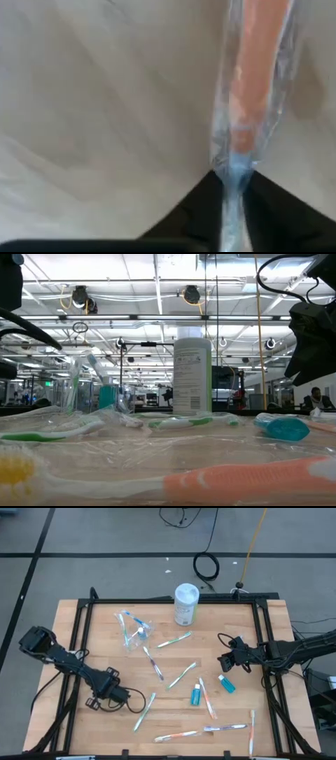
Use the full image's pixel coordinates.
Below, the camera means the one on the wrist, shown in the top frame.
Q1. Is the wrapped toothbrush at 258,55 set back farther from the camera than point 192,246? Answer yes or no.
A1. Yes.

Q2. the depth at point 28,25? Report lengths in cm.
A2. 8.4 cm.

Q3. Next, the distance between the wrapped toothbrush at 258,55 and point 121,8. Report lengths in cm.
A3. 4.0 cm.

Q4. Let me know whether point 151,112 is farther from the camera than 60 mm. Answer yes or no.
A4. Yes.

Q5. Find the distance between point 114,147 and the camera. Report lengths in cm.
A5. 10.4 cm.

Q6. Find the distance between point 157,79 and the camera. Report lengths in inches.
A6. 3.5 in.

